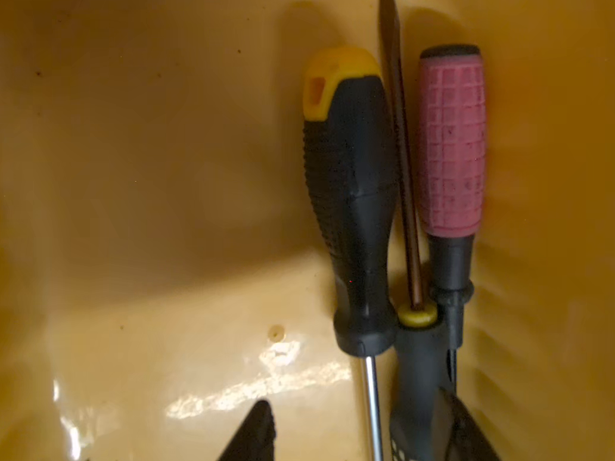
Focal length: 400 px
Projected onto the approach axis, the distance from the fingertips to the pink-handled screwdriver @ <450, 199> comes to 4.6 centimeters.
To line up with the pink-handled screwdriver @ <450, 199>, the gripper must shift right.
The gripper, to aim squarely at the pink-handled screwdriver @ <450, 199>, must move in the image up.
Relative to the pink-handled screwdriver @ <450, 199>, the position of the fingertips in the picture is lower.
